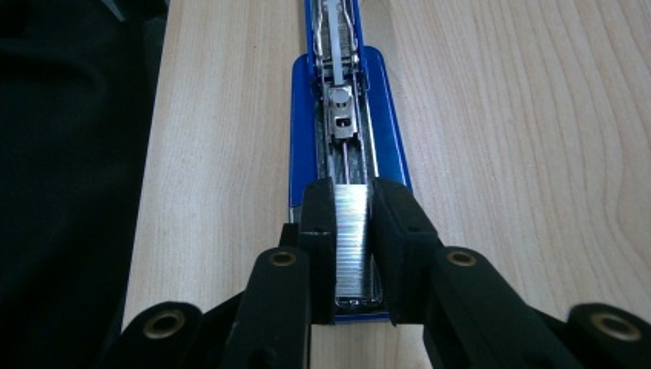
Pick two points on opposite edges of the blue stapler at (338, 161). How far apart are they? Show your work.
Real size ≈ 5.3 cm
Edges: (290, 161), (404, 161)
Size in the image = 404 - 290 = 114 px
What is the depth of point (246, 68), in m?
0.191
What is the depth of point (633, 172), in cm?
15.1
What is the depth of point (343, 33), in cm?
15.2
